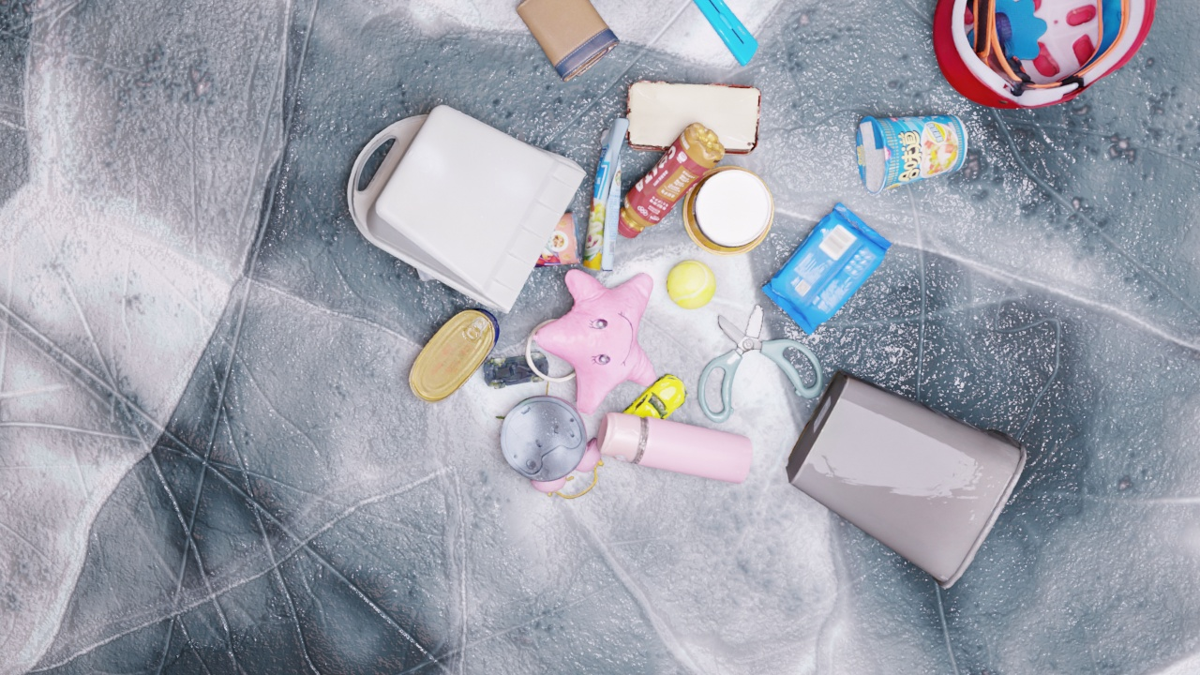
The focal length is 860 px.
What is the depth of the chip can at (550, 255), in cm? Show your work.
Edges: (418, 272), (578, 249)
Actual span across the view ~ 21.6 cm
Span in pixels = sqrt((578 - 418)**2 + (272 - 249)**2) = 162 px
Distance from the camera = focal length * actual span / span in pixels = 860 * 21.6 / 162 = 114.7 cm
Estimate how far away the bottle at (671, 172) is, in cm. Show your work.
Edges: (714, 132), (621, 234)
Actual span across the view ~ 17.4 cm
Span in pixels = sqrt((714 - 621)**2 + (234 - 132)**2) = 138 px
Distance from the camera = focal length * actual span / span in pixels = 860 * 17.4 / 138 = 108.4 cm
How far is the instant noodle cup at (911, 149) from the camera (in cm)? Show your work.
Edges: (856, 152), (967, 152)
Actual span across the view ~ 13.9 cm
Span in pixels = 967 - 856 = 111 px
Distance from the camera = focal length * actual span / span in pixels = 860 * 13.9 / 111 = 107.7 cm
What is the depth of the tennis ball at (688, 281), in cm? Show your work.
Edges: (666, 284), (716, 284)
Actual span across the view ~ 6.6 cm
Span in pixels = 716 - 666 = 50 px
Distance from the camera = focal length * actual span / span in pixels = 860 * 6.6 / 50 = 113.5 cm
